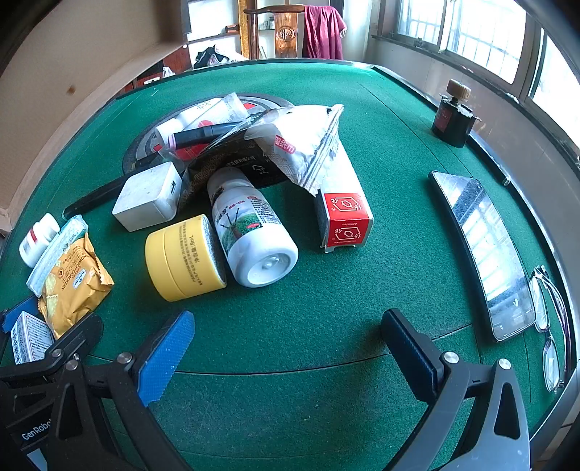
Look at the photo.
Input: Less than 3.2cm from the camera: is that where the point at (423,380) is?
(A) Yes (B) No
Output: B
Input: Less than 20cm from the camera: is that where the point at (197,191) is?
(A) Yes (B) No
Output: A
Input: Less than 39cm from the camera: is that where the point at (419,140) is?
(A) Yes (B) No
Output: A
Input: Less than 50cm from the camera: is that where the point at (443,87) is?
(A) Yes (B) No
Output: B
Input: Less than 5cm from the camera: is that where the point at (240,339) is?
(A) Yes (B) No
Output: B
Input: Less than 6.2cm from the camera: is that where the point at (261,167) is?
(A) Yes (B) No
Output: B
